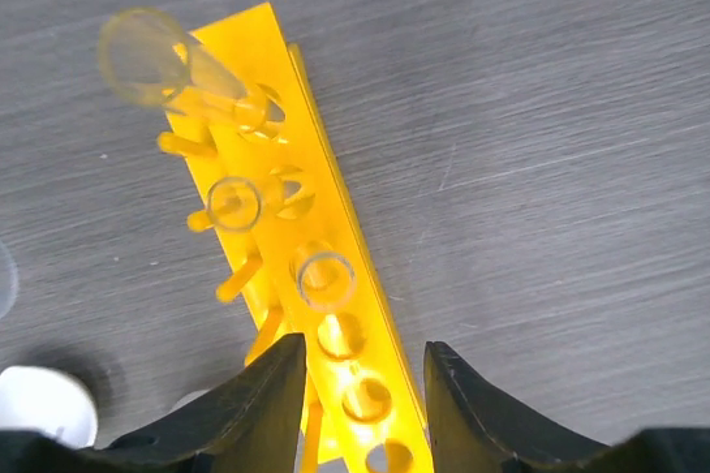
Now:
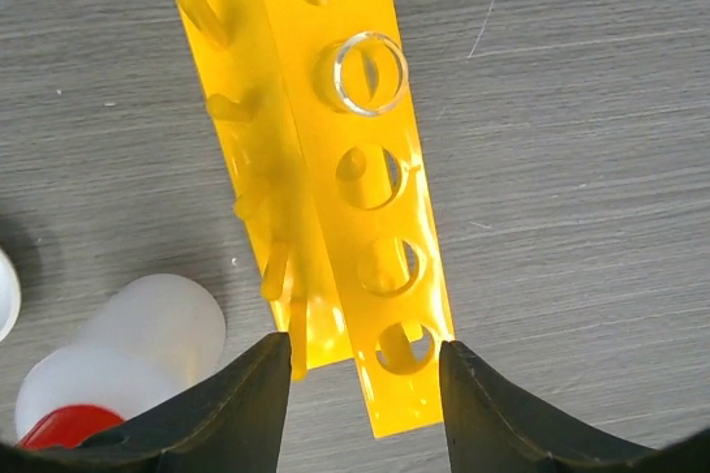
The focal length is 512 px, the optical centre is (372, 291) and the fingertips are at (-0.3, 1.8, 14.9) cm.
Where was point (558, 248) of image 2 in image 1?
[542, 337]
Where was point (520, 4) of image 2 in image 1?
[479, 142]
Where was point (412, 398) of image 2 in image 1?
out of view
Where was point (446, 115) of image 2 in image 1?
[426, 239]
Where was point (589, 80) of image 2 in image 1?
[551, 194]
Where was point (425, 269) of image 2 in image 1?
[399, 398]
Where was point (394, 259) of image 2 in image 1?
[373, 397]
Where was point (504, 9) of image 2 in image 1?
[466, 148]
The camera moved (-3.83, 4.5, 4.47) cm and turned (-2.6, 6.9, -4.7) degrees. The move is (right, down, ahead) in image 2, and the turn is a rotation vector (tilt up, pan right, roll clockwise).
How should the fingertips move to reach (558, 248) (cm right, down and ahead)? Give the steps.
Same point in image 1: (542, 337)
Lens distortion: small
Corrected for the turn = (542, 337) rotated by (2.6, -6.9, 4.7) degrees = (472, 323)
Disparity in x = 472 - 558 = -86 px
Pixels from centre = 472 - 372 = 100 px
Depth = (focal length × move right - pixels from centre × move ahead) / disparity = (512 × (-3.83) - 100 × 4.47) / (-86) = (-1960.96 - 447) / (-86) = -2407.96 / (-86) = 28.0 cm
Right of the camera = (x - centre x) × depth / focal length = (558 - 372) × 28.0 / 512 = 10.2 cm
Down from the camera = (y - centre y) × depth / focal length = (248 - 291) × 28.0 / 512 = -2.4 cm
Offset = (right, down, depth) - fingertips = (10.2, -2.4, 28.0) - (-0.3, 1.8, 14.9) = (10.5, -4.2, 13.1) cm
If I closed now, would that point be between the fingertips? no
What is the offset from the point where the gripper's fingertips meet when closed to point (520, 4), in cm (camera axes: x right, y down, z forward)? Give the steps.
Same point in image 1: (479, 142)
Lens distortion: small
Corrected for the turn = (479, 142) rotated by (2.6, -6.9, 4.7) degrees = (430, 126)
Disparity in y = 126 - 4 = 122 px
Pixels from centre = 126 - 291 = -165 px
Depth = (focal length × move down - pixels from centre × move ahead) / disparity = (512 × 4.5 - (-165) × 4.47) / 122 = (2304 - (-737.55)) / 122 = 3041.55 / 122 = 24.9 cm
Right of the camera ≈ 7.3 cm
Down from the camera ≈ -14.1 cm
Offset = (right, down, depth) - fingertips = (7.3, -14.1, 24.9) - (-0.3, 1.8, 14.9) = (7.6, -15.9, 10.0) cm
If I closed now, would that point be between the fingertips? no
